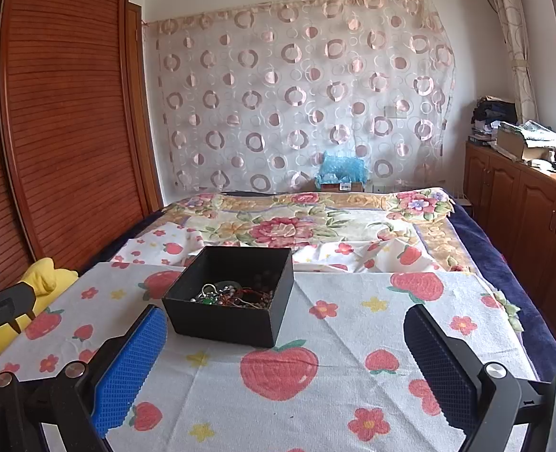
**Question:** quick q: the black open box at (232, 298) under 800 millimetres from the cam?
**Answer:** yes

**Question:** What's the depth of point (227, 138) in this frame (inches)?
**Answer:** 84.9 inches

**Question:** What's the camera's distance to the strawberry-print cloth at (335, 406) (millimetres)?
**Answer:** 223 millimetres

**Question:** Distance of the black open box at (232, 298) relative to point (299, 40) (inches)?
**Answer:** 79.3 inches

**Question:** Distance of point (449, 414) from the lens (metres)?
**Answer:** 0.061 metres

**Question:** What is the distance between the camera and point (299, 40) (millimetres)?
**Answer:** 1780 millimetres

